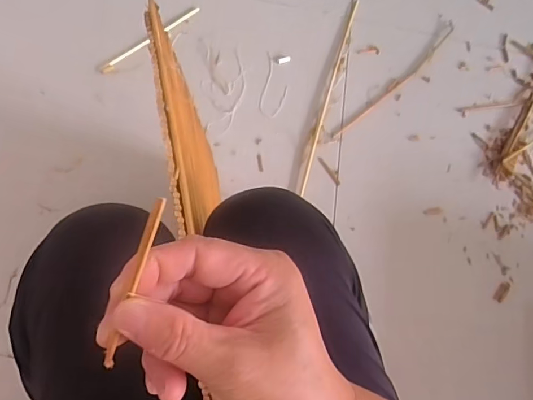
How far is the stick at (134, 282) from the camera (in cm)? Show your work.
Opposite edges: (162, 198), (107, 368)
Physical size ~ 7.2 cm
Size in pixels = sqrt((162 - 107)**2 + (368 - 198)**2) = 179 px
Focal length ~ 450 px
Depth = focal length * physical size / size in pixels = 450 * 7.2 / 179 = 18.1 cm
